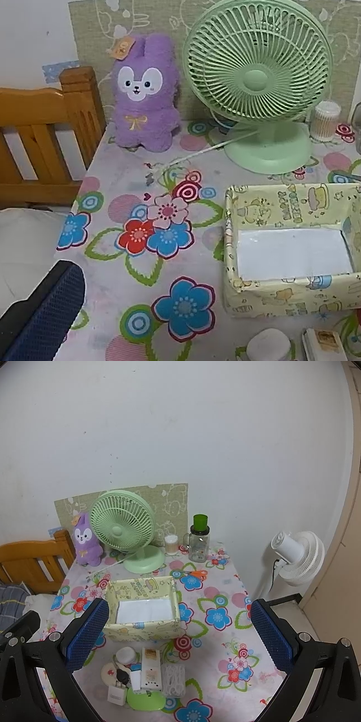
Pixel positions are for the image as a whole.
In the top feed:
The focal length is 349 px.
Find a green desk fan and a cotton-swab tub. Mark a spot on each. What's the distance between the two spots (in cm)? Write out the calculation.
Green desk fan: pixel (256, 80), depth ≈ 46.6 cm
Cotton-swab tub: pixel (326, 119), depth ≈ 67.5 cm
Difference in the image plane ≈ 15.9 cm
Depth difference = 67.5 - 46.6 = 20.9 cm
Straight-line distance = √(difference in the image plane² + depth difference²) = √(15.9² + 20.9²) = 26.3 cm
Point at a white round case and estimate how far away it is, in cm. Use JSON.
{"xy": [269, 345], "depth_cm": 37.8}
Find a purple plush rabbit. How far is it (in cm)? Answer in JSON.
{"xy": [146, 93], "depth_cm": 62.0}
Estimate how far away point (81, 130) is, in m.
0.728
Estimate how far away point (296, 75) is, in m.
0.456
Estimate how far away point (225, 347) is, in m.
0.393
